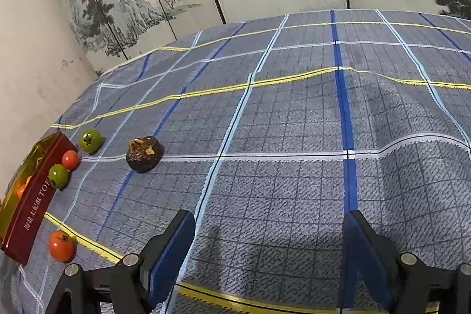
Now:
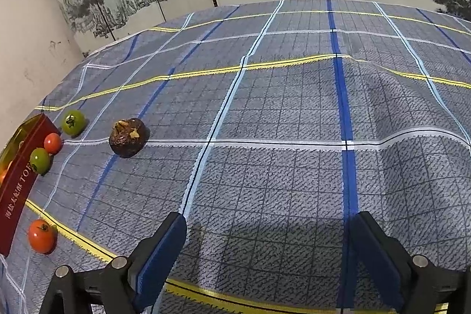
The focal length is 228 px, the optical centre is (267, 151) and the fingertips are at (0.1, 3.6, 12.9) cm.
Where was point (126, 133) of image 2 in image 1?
[142, 150]
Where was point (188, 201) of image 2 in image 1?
[200, 211]
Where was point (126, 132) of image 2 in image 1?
[142, 149]
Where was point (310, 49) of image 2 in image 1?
[314, 63]
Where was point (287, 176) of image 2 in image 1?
[291, 185]
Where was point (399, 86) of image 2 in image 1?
[397, 94]
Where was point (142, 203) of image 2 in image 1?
[158, 214]
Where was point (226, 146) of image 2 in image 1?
[236, 160]
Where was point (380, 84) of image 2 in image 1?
[380, 94]
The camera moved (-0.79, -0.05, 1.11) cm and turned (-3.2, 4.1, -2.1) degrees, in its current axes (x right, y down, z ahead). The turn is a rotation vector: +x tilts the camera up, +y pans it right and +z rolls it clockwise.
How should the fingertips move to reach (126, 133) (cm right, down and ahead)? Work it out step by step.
Match in image 1: (142, 150)
Lens distortion: too large to triangulate
Depth by eye: about 17.5 cm
Right of the camera: about -12.6 cm
Down from the camera: about -1.6 cm
From the fingertips = (right, down, depth) - fingertips = (-12.6, -1.6, 17.5) - (0.1, 3.6, 12.9) = (-12.7, -5.2, 4.6) cm
If I closed now, would that point be between the fingertips? no
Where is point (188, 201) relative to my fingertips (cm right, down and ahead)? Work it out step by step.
Match in image 1: (200, 211)
Lens distortion: small
With the camera's turn undone = (200, 211) rotated by (3.2, -4.1, 2.1) degrees = (181, 196)
Parallax in x = 181 - 188 = -7 px, too small to triangulate
Depth by eye: about 14.3 cm
Right of the camera: about -5.3 cm
Down from the camera: about 3.3 cm
From the fingertips = (right, down, depth) - fingertips = (-5.3, 3.3, 14.3) - (0.1, 3.6, 12.9) = (-5.4, -0.3, 1.4) cm
If I closed now, would that point be between the fingertips? no
